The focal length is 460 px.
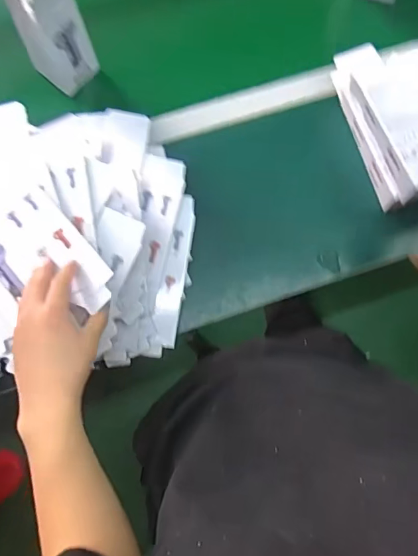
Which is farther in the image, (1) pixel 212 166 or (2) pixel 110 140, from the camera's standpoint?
(1) pixel 212 166

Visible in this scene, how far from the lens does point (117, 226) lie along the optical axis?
623 mm

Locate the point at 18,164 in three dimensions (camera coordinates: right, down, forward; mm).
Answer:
(-241, -144, 609)

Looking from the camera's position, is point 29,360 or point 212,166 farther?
point 212,166

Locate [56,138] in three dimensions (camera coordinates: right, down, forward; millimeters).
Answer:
(-211, -193, 667)

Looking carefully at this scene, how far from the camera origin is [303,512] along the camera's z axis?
0.260m

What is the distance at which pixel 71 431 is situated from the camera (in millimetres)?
454

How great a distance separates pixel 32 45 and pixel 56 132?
0.117m

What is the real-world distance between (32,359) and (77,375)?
0.046 meters

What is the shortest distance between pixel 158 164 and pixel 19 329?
33.2 cm

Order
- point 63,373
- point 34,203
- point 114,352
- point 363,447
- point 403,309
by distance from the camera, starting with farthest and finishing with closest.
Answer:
point 403,309 → point 114,352 → point 34,203 → point 63,373 → point 363,447

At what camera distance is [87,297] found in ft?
1.716

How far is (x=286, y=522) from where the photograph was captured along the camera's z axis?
10.00 inches

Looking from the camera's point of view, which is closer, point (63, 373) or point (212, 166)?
point (63, 373)

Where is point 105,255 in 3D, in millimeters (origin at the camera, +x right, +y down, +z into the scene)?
(-134, -29, 611)

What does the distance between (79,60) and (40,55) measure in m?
0.057

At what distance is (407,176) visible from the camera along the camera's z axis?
60.7cm

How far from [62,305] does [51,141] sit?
28.9 centimetres

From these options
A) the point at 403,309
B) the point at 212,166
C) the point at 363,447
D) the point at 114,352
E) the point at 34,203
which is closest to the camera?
the point at 363,447

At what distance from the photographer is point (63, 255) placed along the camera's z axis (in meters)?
0.552

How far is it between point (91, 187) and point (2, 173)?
107 millimetres

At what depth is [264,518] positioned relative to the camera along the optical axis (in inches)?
10.38

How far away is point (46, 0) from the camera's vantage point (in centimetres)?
59.1
